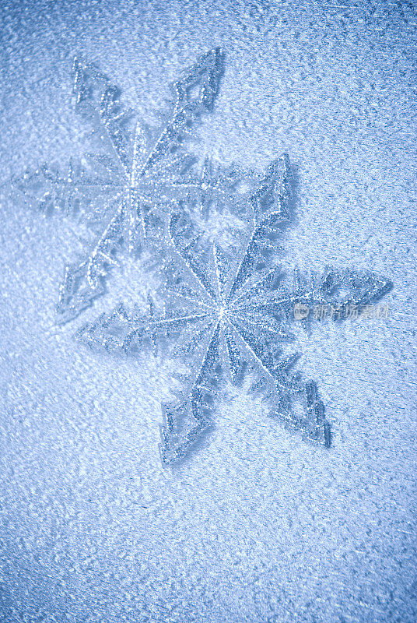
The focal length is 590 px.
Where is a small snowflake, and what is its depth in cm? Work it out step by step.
Pixel: (124, 172)
Edges: (58, 319), (217, 48)
Apparent size = √((217 − 58)² + (319 − 48)²) = 314 px
Real size ≈ 9.7 cm
Depth = focal length × real size / apparent size = 590 × 9.7 / 314 = 18.2 cm
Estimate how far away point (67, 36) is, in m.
0.194
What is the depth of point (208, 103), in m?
0.181
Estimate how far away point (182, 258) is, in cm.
17.4
